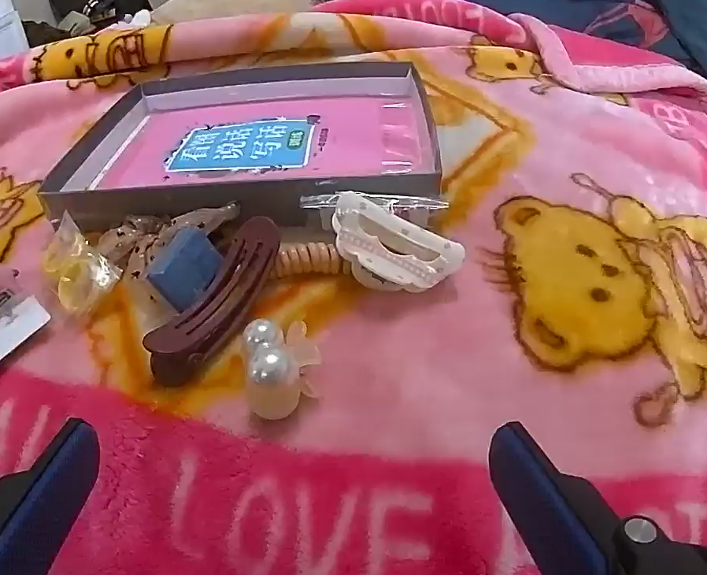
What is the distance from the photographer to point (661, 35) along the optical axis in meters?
0.541

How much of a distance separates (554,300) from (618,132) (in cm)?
24.5

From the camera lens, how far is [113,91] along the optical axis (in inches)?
21.55

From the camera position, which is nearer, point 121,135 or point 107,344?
point 107,344

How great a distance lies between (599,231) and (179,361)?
0.924 ft

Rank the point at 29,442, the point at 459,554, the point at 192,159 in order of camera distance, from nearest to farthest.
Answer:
the point at 459,554, the point at 29,442, the point at 192,159

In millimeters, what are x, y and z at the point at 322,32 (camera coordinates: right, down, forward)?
(-31, -319, 546)

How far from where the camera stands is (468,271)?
0.290 m

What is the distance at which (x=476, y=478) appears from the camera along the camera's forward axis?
19.0 centimetres

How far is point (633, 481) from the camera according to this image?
7.18 inches

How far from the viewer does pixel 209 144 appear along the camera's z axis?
0.412m

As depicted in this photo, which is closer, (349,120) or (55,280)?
(55,280)

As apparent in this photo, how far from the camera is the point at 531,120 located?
42.5 cm

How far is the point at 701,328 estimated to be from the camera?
245 millimetres

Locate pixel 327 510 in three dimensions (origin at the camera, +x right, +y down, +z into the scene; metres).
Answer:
(-0.009, 0.094, 0.188)

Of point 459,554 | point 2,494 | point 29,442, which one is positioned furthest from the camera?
point 29,442

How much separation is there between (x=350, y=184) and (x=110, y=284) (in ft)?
0.529

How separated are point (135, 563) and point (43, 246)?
0.272m

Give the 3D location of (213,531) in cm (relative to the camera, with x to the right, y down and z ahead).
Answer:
(-5.9, 10.7, 18.6)

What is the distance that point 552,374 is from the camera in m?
0.228

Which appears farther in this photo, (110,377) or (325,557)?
(110,377)

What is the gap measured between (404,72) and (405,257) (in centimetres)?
28.8

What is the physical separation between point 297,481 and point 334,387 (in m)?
0.052
